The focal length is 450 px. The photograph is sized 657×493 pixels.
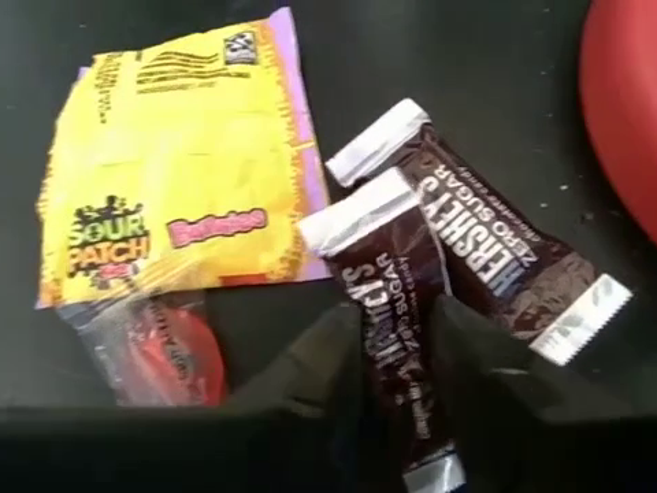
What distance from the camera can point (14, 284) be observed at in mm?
131

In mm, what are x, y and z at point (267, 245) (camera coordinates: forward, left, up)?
(117, 16, 0)

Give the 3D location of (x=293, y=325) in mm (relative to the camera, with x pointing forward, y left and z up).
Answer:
(116, 9, -20)

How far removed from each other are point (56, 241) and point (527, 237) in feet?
0.39

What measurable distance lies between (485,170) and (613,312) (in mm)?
48

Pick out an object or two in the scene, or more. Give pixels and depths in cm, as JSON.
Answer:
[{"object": "yellow sweet packet", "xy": [173, 173], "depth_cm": 11.8}, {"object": "dark brown wrapped chocolate bar", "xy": [385, 296], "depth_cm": 10.1}]

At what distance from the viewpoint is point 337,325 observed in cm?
8.5

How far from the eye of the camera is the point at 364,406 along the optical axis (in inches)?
4.06

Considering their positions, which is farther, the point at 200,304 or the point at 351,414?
the point at 200,304

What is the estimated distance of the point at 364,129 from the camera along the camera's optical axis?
0.414ft

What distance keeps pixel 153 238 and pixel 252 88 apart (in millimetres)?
49

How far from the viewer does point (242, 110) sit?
12.3cm

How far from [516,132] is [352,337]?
7.9 cm

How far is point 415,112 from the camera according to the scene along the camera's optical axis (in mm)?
121

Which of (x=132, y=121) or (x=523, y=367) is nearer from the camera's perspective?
(x=523, y=367)

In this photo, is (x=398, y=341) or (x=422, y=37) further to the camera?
(x=422, y=37)

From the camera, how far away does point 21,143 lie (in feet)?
0.47

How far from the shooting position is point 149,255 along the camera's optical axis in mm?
114
